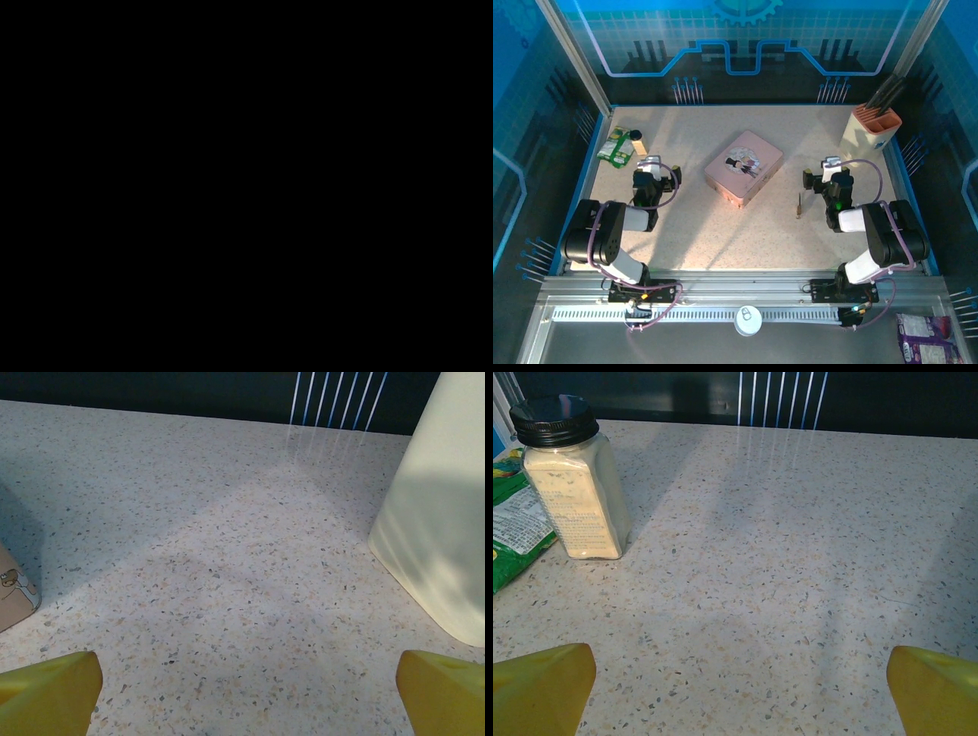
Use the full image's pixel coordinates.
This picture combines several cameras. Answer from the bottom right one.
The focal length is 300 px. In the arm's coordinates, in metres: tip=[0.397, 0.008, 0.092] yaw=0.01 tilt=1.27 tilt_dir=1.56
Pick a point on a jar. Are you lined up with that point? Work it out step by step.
Jar: at (569, 486)
Where the gripper would land if it went straight down: (729, 734)
Error right in the picture ≈ -0.103 m
Error up in the picture ≈ 0.109 m
Picture right, in the arm's axes = (cos(yaw), sin(yaw)) = (cos(0.01), sin(0.01)) = (1.000, 0.010)
Picture up, in the arm's axes = (-sin(yaw), cos(yaw)) = (-0.010, 1.000)
Move = error right × picture right + error up × picture up = -0.103 × (1.000, 0.010) + 0.109 × (-0.010, 1.000) = (-0.104, 0.108) m
Goal = tip + move = (0.397, 0.008) + (-0.104, 0.108) = (0.293, 0.116) m
Distance to move = √((-0.104)² + 0.108²) = 0.150 m
Lined up (within 0.02 m)? 0.150 ≥ 0.02, so no
